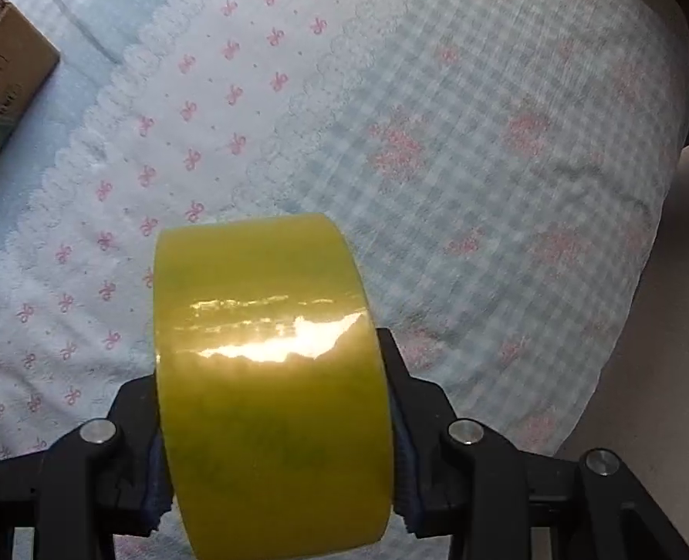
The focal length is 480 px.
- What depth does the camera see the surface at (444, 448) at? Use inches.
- 3.2 in
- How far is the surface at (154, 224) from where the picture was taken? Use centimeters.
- 33.1 cm
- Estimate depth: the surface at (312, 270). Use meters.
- 0.095 m
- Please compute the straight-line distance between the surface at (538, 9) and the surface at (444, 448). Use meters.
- 0.442 m
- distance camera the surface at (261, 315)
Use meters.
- 0.088 m
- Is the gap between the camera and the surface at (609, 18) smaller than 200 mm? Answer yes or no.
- no
